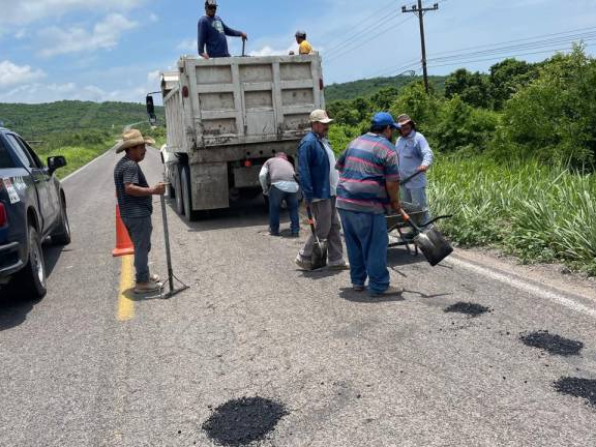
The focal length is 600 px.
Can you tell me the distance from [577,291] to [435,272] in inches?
57.4

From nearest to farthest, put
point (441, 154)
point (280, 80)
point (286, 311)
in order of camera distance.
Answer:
point (286, 311)
point (280, 80)
point (441, 154)

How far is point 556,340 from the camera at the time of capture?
423 centimetres

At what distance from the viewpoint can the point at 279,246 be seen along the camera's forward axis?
8.26 metres

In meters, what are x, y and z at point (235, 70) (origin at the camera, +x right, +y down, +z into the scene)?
(-1.02, -2.50, 9.88)

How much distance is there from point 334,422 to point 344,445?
241 millimetres

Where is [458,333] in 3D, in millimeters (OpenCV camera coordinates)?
(1199, 821, 4504)

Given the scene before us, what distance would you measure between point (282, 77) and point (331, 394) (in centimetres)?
749

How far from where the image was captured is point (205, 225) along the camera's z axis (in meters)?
10.5

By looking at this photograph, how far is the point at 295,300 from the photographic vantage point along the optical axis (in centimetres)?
564

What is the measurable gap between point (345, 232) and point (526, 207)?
2672 millimetres

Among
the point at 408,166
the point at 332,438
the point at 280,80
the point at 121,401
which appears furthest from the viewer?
the point at 280,80

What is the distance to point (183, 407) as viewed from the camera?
3627 millimetres

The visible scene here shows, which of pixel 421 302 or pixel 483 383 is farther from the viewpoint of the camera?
pixel 421 302

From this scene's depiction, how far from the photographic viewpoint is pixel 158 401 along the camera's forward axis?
3.71m

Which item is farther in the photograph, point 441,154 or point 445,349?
point 441,154

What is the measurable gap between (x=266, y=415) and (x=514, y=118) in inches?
413

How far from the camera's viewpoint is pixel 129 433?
11.0 ft

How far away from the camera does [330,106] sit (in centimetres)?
6329

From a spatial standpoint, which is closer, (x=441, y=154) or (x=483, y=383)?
(x=483, y=383)

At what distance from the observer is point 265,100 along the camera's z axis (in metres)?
10.2

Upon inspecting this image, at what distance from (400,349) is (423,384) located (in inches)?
23.1

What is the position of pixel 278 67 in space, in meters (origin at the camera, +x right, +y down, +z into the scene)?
(-0.32, -2.61, 10.12)
